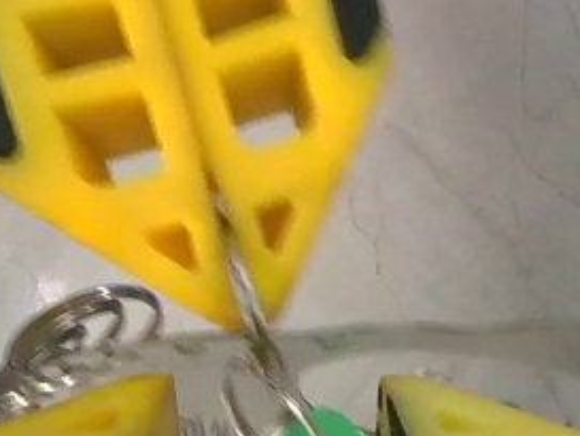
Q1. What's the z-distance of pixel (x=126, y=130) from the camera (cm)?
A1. Its depth is about 10.1 cm.

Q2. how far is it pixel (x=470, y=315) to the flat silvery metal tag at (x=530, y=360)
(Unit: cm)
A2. Best guess: 2.3 cm.

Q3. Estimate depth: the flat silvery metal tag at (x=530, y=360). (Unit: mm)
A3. The depth is 272 mm.

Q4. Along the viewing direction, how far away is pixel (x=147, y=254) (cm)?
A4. Close to 9.9 cm.

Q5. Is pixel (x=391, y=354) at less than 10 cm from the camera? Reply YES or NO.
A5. NO

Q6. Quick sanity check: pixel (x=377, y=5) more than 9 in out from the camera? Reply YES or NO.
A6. NO

